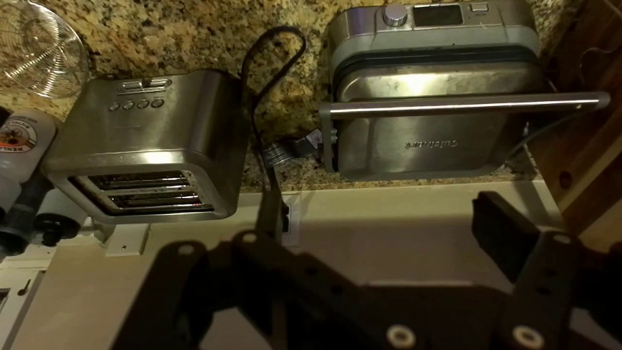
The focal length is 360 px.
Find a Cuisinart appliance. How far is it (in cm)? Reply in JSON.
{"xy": [143, 161], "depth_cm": 49.7}
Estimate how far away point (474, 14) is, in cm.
49.0
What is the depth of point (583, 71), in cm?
52.3
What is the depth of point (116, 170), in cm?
51.2
